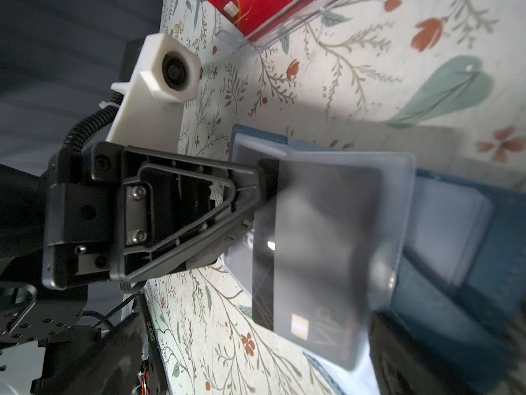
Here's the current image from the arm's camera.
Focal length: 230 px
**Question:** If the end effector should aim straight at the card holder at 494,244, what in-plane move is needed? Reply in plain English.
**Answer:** The offset is 7.1 cm to the right and 4.5 cm up.

